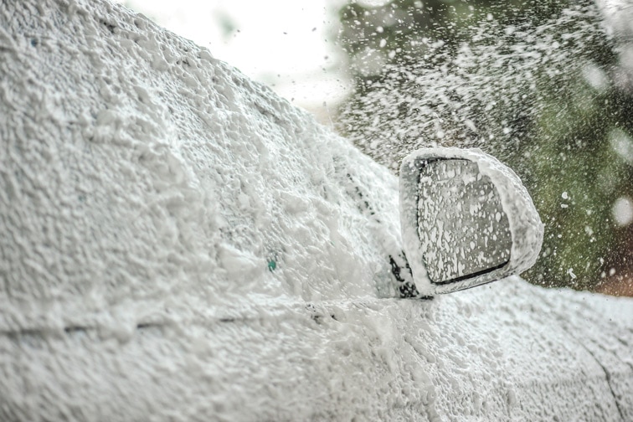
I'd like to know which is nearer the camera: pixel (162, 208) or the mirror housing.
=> pixel (162, 208)
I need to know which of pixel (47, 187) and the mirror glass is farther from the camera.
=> mirror glass
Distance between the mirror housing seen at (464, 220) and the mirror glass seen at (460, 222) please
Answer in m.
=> 0.005
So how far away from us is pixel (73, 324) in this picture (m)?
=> 0.405
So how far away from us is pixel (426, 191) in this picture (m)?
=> 0.729
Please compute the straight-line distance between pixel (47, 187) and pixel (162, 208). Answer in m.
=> 0.093
